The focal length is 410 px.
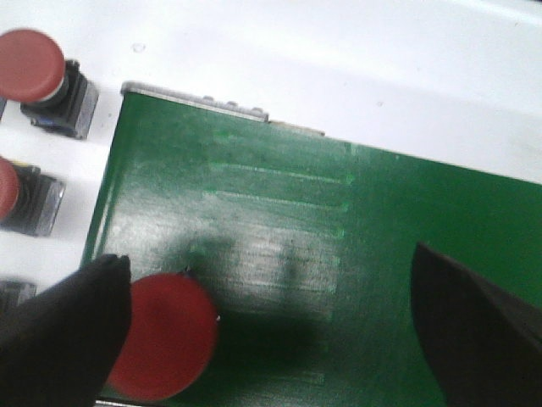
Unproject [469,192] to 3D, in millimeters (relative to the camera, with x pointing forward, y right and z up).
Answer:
(238, 113, -5)

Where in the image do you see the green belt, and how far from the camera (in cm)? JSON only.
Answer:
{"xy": [279, 212], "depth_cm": 22.3}

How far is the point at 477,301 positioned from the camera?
8.0 centimetres

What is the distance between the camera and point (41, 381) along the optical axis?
6.6cm

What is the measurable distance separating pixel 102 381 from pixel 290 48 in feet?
0.889

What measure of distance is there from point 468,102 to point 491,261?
0.474ft

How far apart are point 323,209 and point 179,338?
11.4 centimetres

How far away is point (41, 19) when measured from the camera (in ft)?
0.945

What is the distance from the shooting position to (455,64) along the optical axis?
0.330m

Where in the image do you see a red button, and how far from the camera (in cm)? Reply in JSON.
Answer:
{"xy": [165, 335], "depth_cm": 13.3}

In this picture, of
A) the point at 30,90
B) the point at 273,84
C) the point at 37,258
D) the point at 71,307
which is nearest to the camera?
the point at 71,307

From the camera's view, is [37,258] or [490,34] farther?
[490,34]

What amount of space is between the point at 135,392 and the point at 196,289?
0.035 metres

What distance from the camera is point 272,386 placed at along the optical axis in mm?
209

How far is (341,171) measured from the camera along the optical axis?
0.230 m

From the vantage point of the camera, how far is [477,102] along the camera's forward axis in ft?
1.074

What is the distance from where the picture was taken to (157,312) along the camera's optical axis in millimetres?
134

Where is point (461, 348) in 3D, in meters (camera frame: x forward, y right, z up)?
(0.083, 0.038, -0.033)

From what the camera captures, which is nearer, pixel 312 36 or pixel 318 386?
pixel 318 386
